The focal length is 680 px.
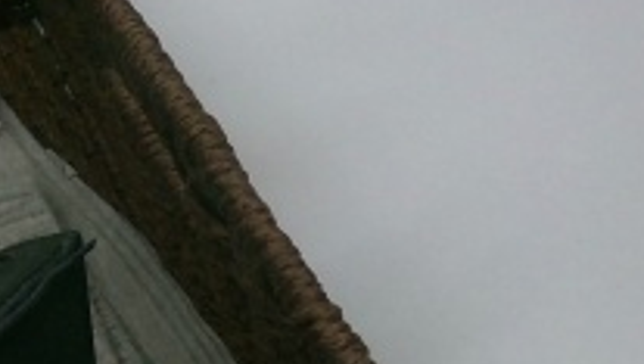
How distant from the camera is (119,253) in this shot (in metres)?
0.234

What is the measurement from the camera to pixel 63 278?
0.273ft

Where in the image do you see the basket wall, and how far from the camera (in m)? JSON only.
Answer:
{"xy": [247, 262], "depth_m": 0.126}

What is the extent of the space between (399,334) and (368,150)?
8.7 centimetres

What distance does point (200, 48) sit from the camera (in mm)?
333

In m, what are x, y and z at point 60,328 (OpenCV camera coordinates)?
(-0.032, 0.018, 0.082)

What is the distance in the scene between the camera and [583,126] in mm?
300

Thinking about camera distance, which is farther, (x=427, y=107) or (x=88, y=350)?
(x=427, y=107)

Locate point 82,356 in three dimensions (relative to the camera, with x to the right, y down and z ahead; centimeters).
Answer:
(-3.1, 2.3, 8.8)

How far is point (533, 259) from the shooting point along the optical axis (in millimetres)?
257

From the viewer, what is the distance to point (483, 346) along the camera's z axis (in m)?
0.234

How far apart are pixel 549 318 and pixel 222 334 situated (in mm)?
119

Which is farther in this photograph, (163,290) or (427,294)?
(427,294)

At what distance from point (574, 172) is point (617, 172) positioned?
19 millimetres

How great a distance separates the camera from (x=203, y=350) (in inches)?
8.00

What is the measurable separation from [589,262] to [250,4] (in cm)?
21.0

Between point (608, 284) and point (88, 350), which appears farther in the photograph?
point (608, 284)

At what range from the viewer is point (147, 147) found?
0.195 meters
